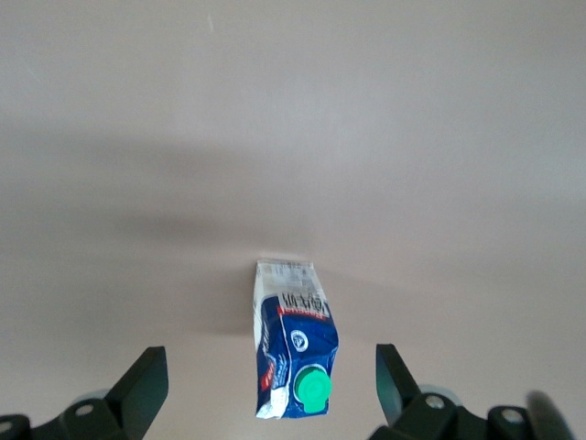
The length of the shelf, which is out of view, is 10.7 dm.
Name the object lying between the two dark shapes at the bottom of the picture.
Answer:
A blue and white carton
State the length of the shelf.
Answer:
The shelf is 10.7 dm long.
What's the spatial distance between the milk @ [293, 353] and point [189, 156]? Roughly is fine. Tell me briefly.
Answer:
distance from the milk @ [293, 353] to point [189, 156] is roughly 266 millimeters
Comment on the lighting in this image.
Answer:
Dim and soft, with faint shadows
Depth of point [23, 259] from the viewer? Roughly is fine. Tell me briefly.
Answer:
The distance between the lens and point [23, 259] is 437 millimeters.
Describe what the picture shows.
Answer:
A blue and white carton with a green cap lies on a plain pale surface, with the two black fingers of a gripper at the bottom of the view.
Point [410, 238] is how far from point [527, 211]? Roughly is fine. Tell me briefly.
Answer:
Straight-line distance, point [527, 211] to point [410, 238]: 179 millimeters.
